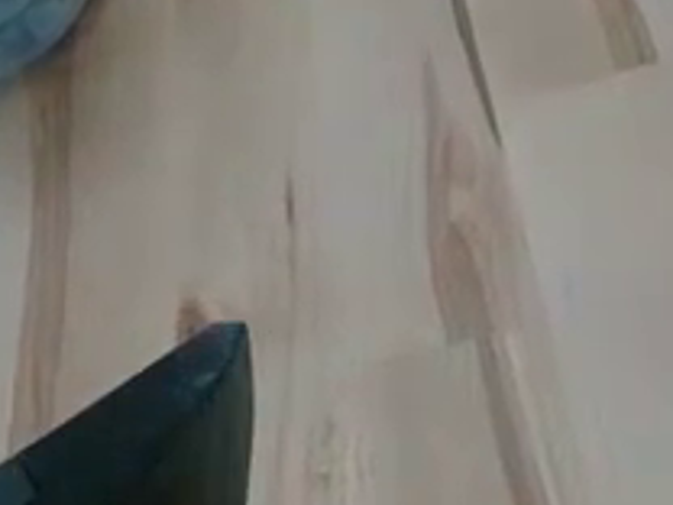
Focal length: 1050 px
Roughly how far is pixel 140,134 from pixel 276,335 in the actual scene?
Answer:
8.4 centimetres
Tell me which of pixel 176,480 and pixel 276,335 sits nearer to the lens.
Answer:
pixel 176,480
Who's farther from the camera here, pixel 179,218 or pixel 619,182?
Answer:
pixel 179,218
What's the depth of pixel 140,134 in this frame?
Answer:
30.0 centimetres
